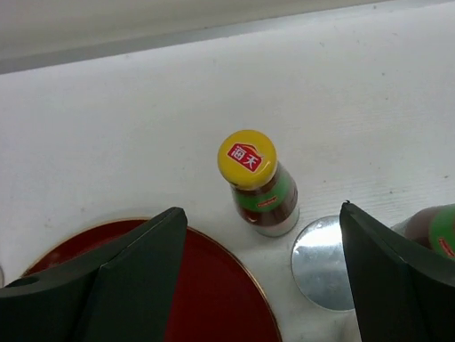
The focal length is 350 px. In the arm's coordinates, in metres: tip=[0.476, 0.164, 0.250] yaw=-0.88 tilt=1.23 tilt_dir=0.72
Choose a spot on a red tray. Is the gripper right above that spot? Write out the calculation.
Red tray: at (223, 334)
Where the gripper would land: (292, 262)
Offset right in the picture ≈ -0.070 m
Offset up in the picture ≈ -0.067 m
Picture right, in the arm's axes = (cos(yaw), sin(yaw)) = (cos(-0.88), sin(-0.88)) = (0.637, -0.771)
Picture up, in the arm's axes = (-sin(yaw), cos(yaw)) = (0.771, 0.637)
Move = offset right × picture right + offset up × picture up = -0.070 × (0.637, -0.771) + (-0.067) × (0.771, 0.637) = (-0.096, 0.011) m
New position = tip + move = (0.476, 0.164) + (-0.096, 0.011) = (0.380, 0.175) m
Distance to move = √((-0.096)² + 0.011²) = 0.097 m
Lined up (within 0.02 m)? 0.097 ≥ 0.02, so no
